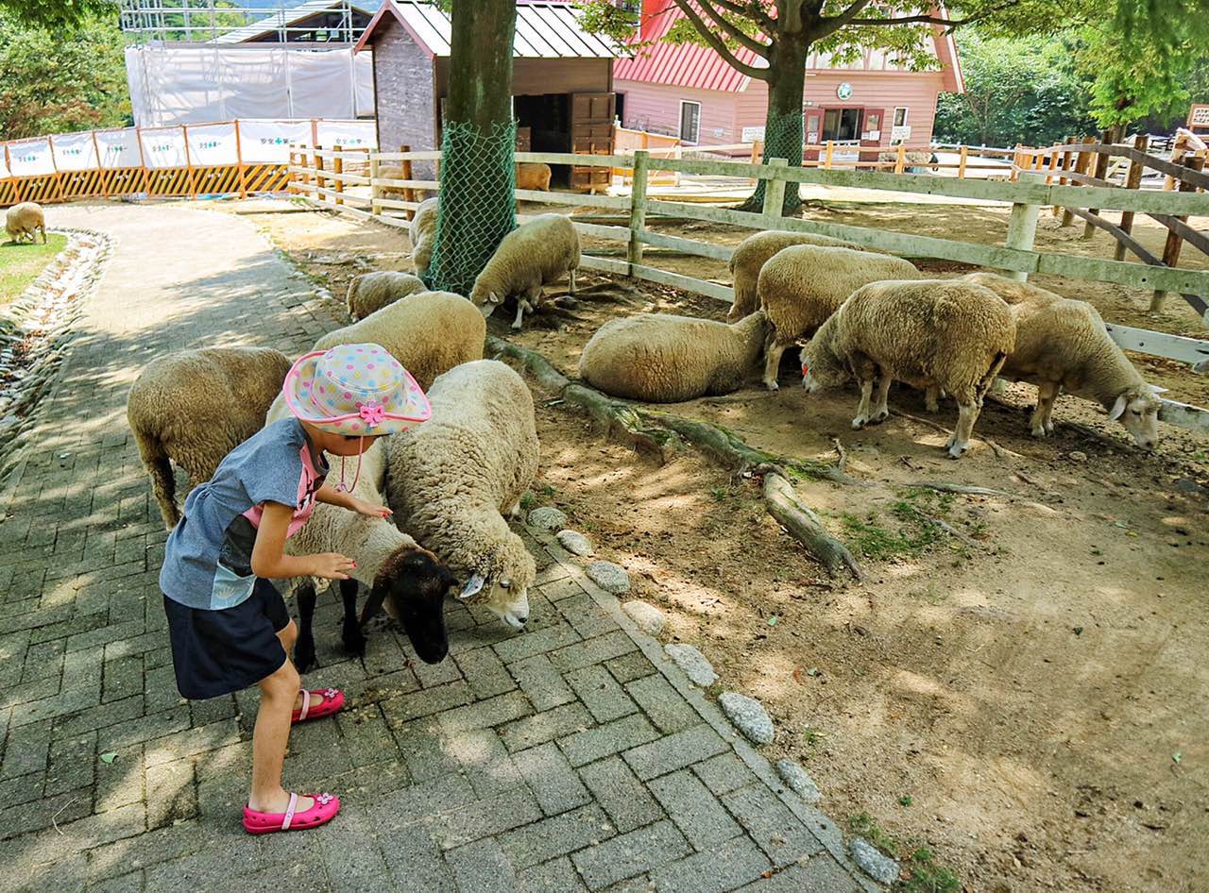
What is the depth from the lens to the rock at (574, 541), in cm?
453.9
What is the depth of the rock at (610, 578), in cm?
414.8
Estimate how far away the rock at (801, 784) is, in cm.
290.0
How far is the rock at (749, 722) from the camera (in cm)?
319.3
